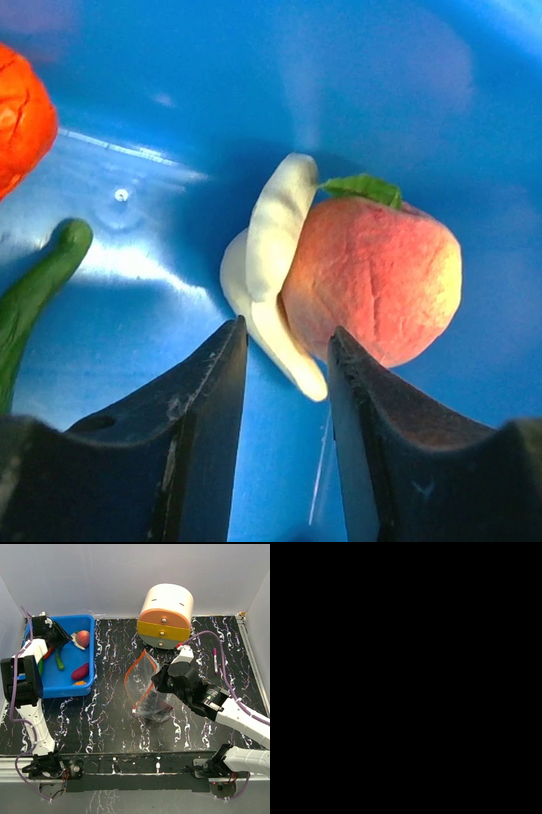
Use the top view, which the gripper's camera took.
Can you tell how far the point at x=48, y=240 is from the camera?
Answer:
16.7 centimetres
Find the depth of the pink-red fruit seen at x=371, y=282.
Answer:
16.5 centimetres
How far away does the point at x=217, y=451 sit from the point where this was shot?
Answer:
11.2 centimetres
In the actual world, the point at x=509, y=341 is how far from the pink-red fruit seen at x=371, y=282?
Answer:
6.5 centimetres
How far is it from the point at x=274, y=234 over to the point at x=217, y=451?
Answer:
7.6 centimetres
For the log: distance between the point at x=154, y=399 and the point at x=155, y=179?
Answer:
11.4 centimetres
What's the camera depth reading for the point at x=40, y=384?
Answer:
16.9 centimetres
